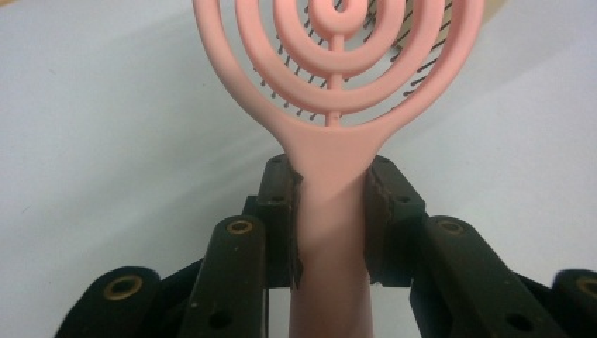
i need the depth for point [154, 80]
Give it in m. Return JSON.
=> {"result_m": 0.202}
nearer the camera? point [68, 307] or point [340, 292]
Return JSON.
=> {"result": "point [340, 292]"}
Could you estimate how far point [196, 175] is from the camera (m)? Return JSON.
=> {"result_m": 0.184}
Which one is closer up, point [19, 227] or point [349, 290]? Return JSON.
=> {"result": "point [349, 290]"}
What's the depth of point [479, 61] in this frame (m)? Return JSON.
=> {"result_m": 0.215}
